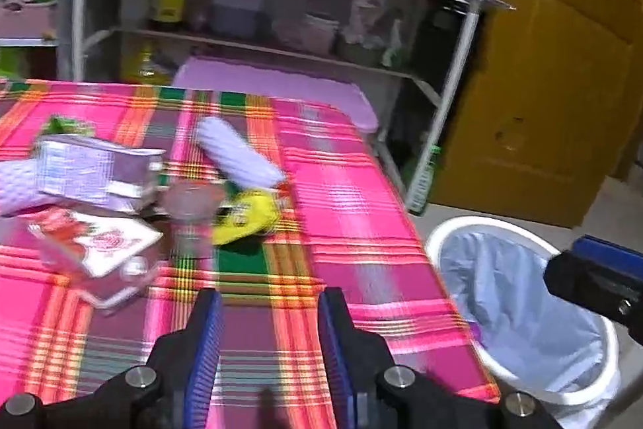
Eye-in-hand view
1. which way would the purple-white box near [94, 174] have to go, left or right, to be in the middle of the frame horizontally?
Right
2. in the image, relative to the red-printed carton near [100, 247], is the white crumpled roll left or right?
Right
3. If the red-printed carton near [100, 247] stays put, does the white crumpled roll need a nudge closer to the camera or farther from the camera to meet it?
Closer
4. Consider the yellow wrapper. Is the red-printed carton near [100, 247] to its right or its left in the image?
Left
5. To get the red-printed carton near [100, 247] onto the white crumpled roll, is the required image direction down or up?
Up
6. Is the purple-white box near [94, 174] supposed to come closer to the camera or go farther from the camera to get to the white crumpled roll?
Farther
7. which way does the red-printed carton near [100, 247] move in the image to get to the purple-white box near [94, 174], up or down?
Up
